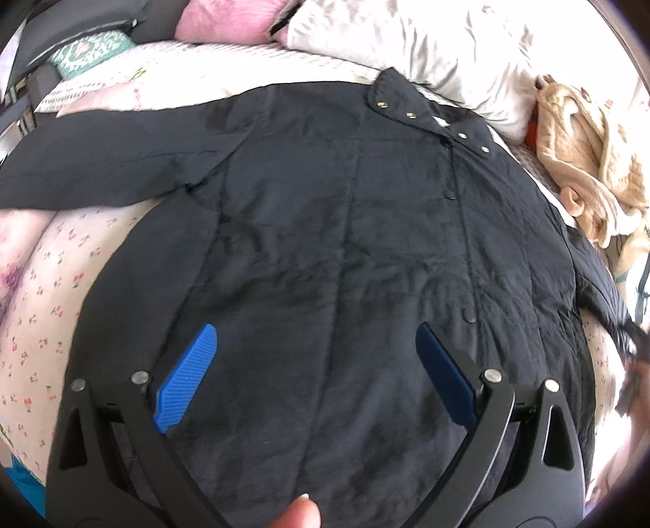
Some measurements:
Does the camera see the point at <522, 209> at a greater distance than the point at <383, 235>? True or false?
true
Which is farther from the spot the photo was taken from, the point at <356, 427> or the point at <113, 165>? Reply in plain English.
The point at <113, 165> lies farther out.
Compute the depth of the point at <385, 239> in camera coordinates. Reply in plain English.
242 millimeters.
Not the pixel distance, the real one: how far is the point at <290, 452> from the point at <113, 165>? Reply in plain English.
It comes to 316 millimeters.
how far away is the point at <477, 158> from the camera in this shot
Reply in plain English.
Looks like 344 millimeters.
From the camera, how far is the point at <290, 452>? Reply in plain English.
Somewhere near 128 millimeters.
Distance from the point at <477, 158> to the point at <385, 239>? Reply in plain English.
My estimate is 282 millimeters.
